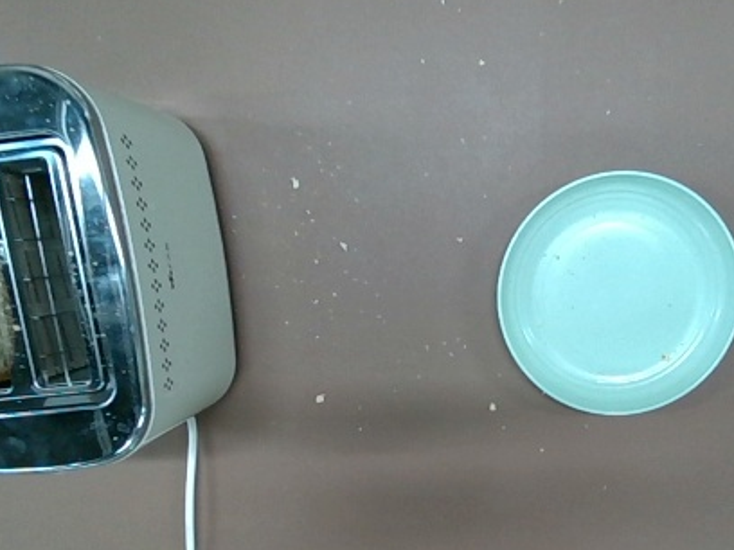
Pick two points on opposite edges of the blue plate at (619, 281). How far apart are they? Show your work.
True span ≈ 19.9 cm
Edges: (620, 171), (620, 414)
Apparent span = 414 − 171 = 243 px
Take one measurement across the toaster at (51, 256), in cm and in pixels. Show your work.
True span ≈ 24.4 cm
Edges: (13, 64), (93, 464)
Apparent span = √((93 − 13)² + (464 − 64)²) = 408 px
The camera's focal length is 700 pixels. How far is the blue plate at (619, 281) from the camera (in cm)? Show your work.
Distance from the camera = focal length × true span ÷ apparent span = 700 × 19.9 ÷ 243 = 57.3 cm
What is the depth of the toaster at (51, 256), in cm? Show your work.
Distance from the camera = focal length × true span ÷ apparent span = 700 × 24.4 ÷ 408 = 41.9 cm
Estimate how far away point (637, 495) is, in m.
0.62
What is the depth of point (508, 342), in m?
0.57
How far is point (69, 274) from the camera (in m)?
0.43
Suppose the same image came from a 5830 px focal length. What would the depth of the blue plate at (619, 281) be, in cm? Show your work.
Distance from the camera = focal length × true span ÷ apparent span = 5830 × 19.9 ÷ 243 = 477.4 cm
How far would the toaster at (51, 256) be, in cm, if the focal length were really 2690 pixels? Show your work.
Distance from the camera = focal length × true span ÷ apparent span = 2690 × 24.4 ÷ 408 = 160.9 cm
